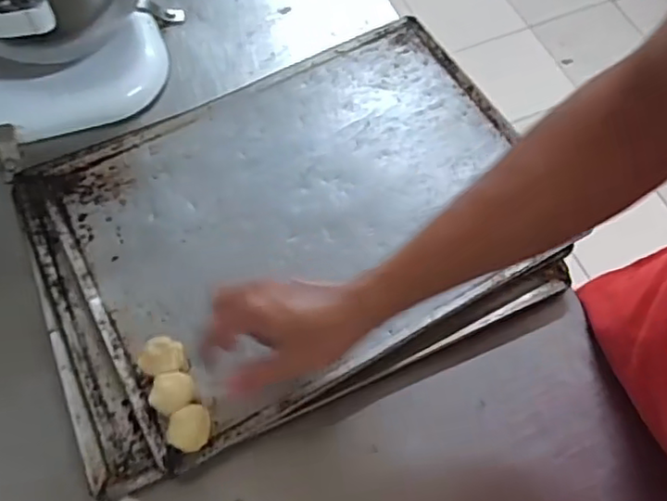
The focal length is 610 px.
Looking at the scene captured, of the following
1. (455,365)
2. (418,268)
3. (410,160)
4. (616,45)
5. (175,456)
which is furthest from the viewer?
(616,45)

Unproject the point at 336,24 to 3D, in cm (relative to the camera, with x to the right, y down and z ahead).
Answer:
(0.4, -27.5, 75.0)

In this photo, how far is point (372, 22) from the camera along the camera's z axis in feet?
2.439

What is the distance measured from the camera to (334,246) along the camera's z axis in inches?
23.03

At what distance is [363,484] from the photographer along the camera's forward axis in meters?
0.515

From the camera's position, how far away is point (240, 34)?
742 mm

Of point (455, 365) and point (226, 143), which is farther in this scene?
point (226, 143)

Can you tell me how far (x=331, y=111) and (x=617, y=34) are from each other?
1.490 meters

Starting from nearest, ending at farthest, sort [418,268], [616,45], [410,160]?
[418,268] → [410,160] → [616,45]

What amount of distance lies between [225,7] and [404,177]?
331 millimetres

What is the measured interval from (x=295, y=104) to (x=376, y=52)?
115mm

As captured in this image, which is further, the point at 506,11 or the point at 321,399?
the point at 506,11

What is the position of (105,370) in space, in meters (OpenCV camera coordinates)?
(-0.199, 0.105, 0.539)

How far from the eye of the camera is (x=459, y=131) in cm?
64.6

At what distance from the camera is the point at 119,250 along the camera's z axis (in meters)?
0.587

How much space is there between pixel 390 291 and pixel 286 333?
0.260 feet

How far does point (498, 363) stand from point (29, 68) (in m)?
0.565

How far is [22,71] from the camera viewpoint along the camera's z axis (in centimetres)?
66.2

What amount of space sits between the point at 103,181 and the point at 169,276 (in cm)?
13.2

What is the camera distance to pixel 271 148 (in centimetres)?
64.2

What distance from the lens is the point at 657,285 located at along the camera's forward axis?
490 mm

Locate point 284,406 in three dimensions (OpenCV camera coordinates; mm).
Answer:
(-41, 131, 516)

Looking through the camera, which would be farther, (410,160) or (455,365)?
(410,160)
